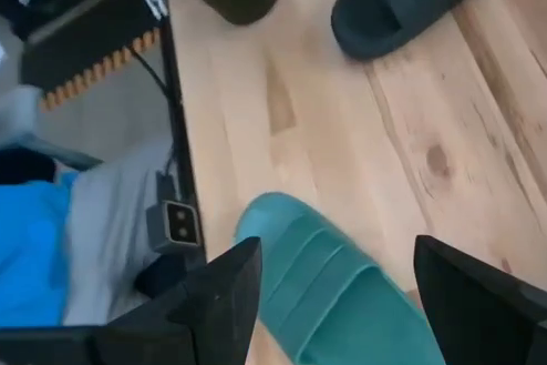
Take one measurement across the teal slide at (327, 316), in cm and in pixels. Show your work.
True size ≈ 9.6 cm
Opposite edges: (287, 354), (380, 268)
Size in the image = √((380 − 287)² + (354 − 268)²) = 127 px
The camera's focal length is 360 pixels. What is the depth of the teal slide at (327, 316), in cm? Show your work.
Distance = focal length × true size ÷ size in the image = 360 × 9.6 ÷ 127 = 27.2 cm
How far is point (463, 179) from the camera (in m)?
0.314
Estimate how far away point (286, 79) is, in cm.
40.9
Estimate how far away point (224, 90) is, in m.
0.437
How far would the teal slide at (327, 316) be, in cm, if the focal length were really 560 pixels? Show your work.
Distance = focal length × true size ÷ size in the image = 560 × 9.6 ÷ 127 = 42.3 cm
